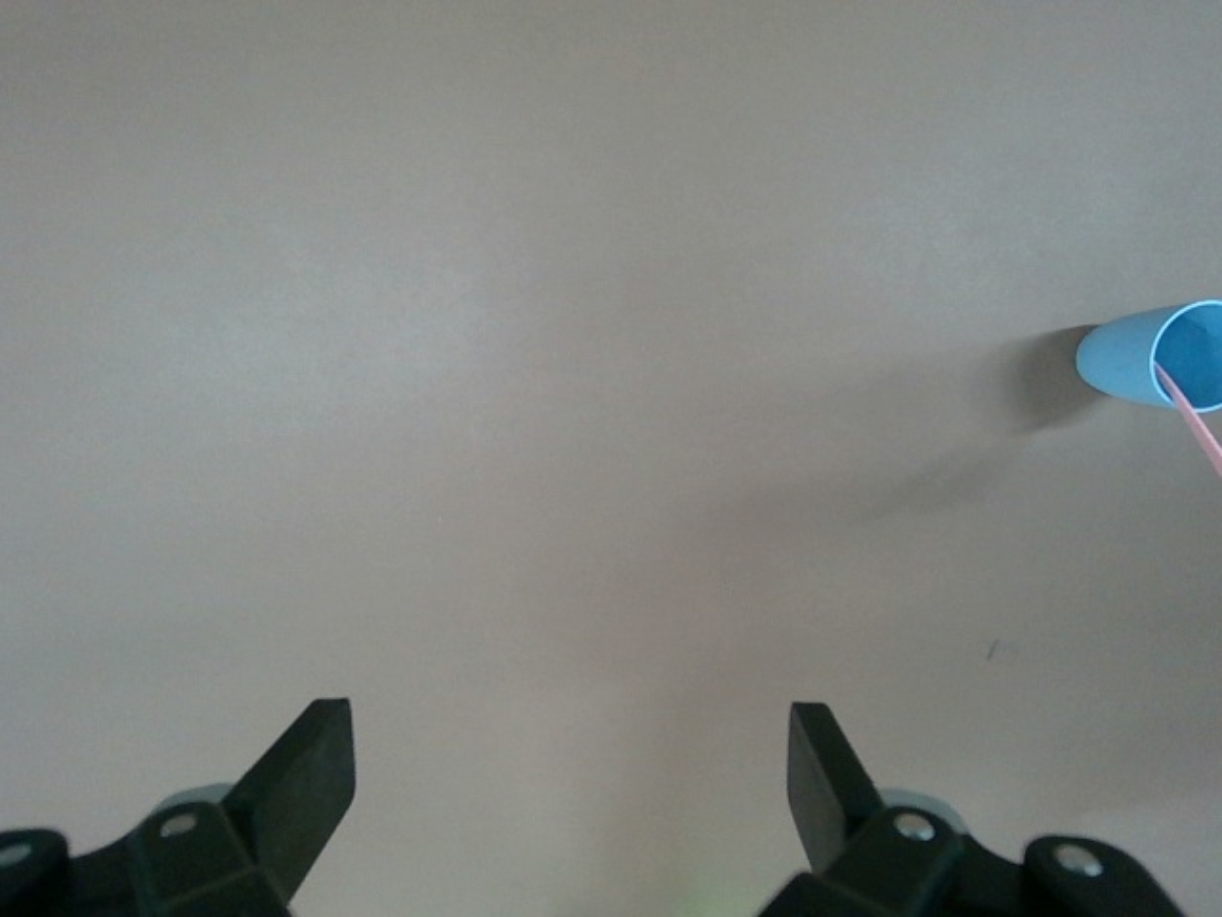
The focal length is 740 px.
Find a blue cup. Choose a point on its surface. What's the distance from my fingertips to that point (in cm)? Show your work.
Where the fingertips would meet: pixel (570, 746), depth ≈ 16.4 cm
Blue cup: pixel (1121, 358), depth ≈ 55.2 cm
Ahead = object depth - fingertip depth = 55.2 - 16.4 = 38.8 cm
Right of the fingertips ≈ 39.0 cm
Down from the fingertips ≈ -14.4 cm
Distance = √(ahead² + right² + down²) = √(38.8² + 39.0² + (-14.4)²) = 56.9 cm
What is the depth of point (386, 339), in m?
0.605
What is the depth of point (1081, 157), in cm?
59.3
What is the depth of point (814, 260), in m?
0.602
